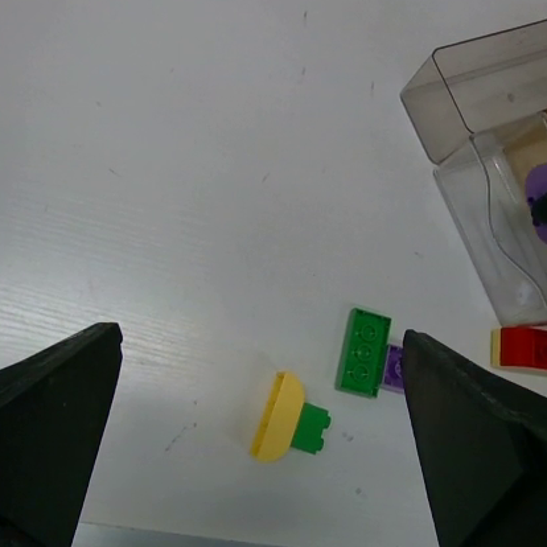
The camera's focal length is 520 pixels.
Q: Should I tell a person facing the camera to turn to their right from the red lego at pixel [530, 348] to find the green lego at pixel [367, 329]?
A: yes
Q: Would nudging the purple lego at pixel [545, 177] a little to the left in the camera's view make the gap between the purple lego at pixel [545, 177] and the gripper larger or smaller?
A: smaller
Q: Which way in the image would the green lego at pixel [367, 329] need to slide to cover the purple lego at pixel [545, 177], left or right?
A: right
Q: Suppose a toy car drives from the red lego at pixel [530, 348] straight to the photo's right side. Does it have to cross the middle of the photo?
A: no
